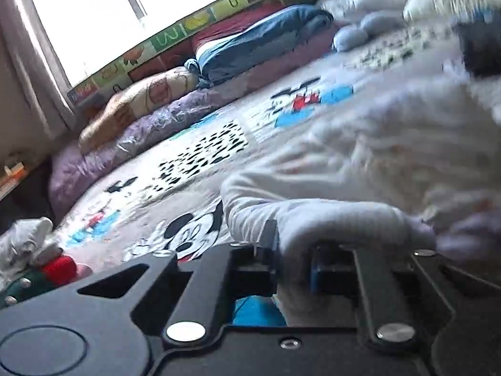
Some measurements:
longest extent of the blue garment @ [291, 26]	0.5 m
